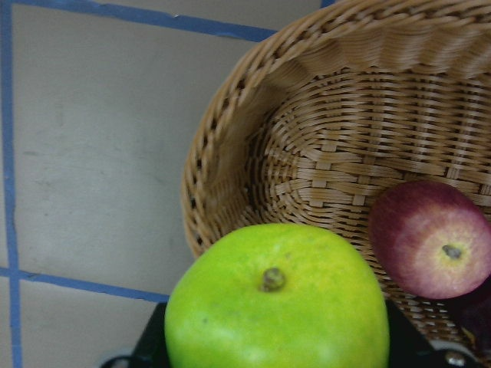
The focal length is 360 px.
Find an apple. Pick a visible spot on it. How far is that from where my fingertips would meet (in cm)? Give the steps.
Where the fingertips would meet: at (273, 312), depth: about 16.0 cm
Apple: at (280, 295), depth: about 12.6 cm
Forward = object depth - fingertip depth = 12.6 - 16.0 = -3.4 cm
Right of the fingertips: about 0.0 cm
Down from the fingertips: about -1.8 cm
Straight-line distance = sqrt(forward^2 + right^2 + down^2) = sqrt((-3.4)^2 + 0.0^2 + (-1.8)^2) = 3.8 cm
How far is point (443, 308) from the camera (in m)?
0.282
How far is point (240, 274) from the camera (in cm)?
13.6
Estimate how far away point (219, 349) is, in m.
0.116
